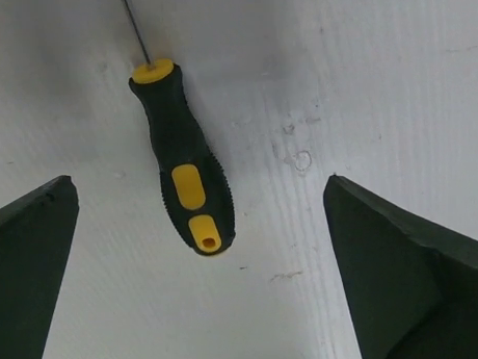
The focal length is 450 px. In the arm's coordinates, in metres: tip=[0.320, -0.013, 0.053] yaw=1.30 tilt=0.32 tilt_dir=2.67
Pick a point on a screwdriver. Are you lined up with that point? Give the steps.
Screwdriver: pixel (196, 197)
Spot straight below the gripper: (198, 161)
Gap right in the image ≈ -0.002 m
Gap up in the image ≈ -0.013 m
Image right, in the arm's axes = (cos(yaw), sin(yaw)) = (cos(1.30), sin(1.30)) = (0.267, 0.964)
Image up, in the arm's axes = (-sin(yaw), cos(yaw)) = (-0.964, 0.267)
Move = gap right × image right + gap up × image up = -0.002 × (0.267, 0.964) + (-0.013) × (-0.964, 0.267) = (0.012, -0.005) m
Goal = tip + move = (0.320, -0.013) + (0.012, -0.005) = (0.332, -0.018) m
Length of the move = √(0.012² + (-0.005)²) = 0.013 m
Lined up (within 0.02 m)? 0.013 < 0.02, so yes
